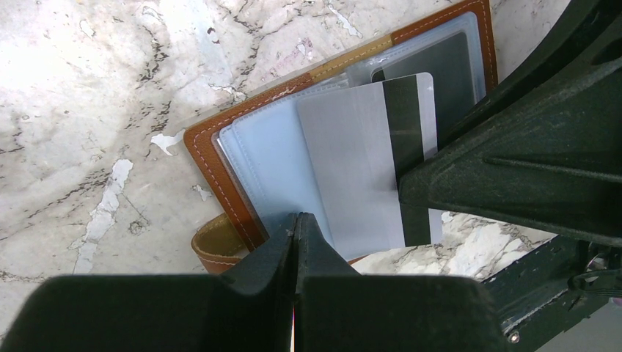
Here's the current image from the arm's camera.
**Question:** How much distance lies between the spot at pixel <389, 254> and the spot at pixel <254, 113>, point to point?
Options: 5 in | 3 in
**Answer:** 5 in

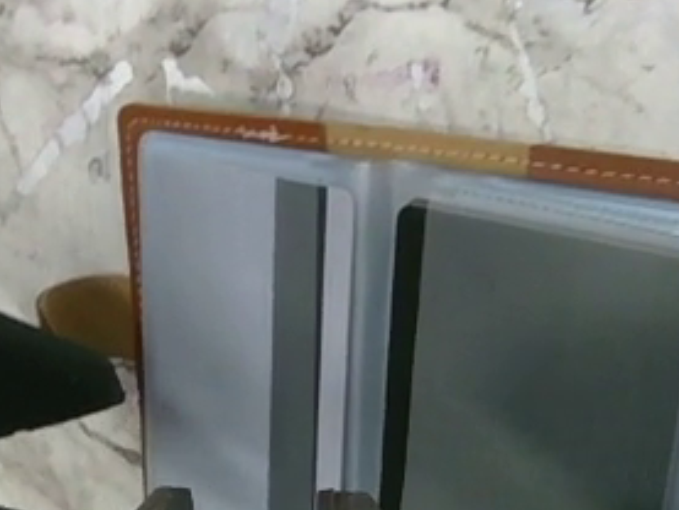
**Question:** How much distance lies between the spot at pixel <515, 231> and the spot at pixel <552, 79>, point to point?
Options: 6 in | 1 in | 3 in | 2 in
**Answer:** 1 in

